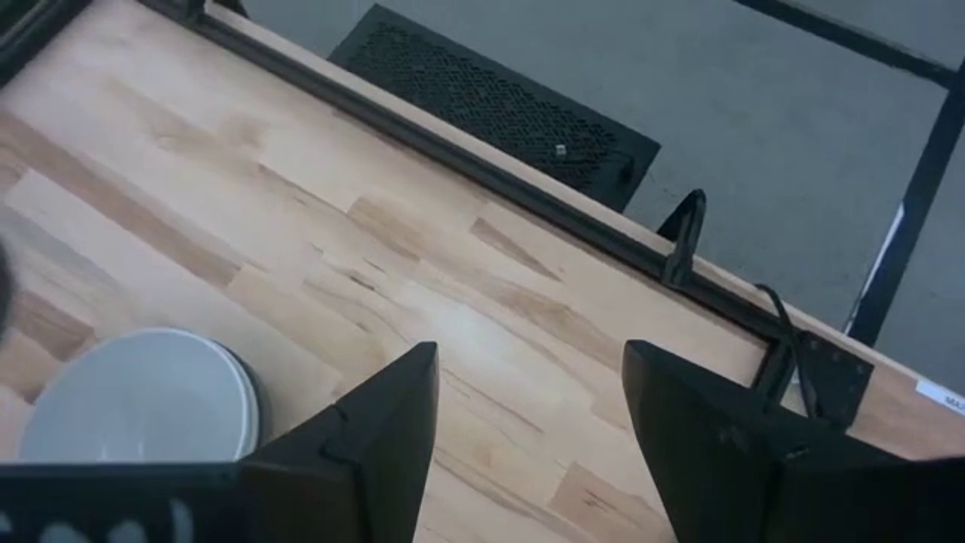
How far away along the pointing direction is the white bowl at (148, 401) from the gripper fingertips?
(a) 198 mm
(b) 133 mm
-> (a)
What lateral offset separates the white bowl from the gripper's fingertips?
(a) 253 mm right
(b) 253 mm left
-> (b)
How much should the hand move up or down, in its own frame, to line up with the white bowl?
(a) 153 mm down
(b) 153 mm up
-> (a)
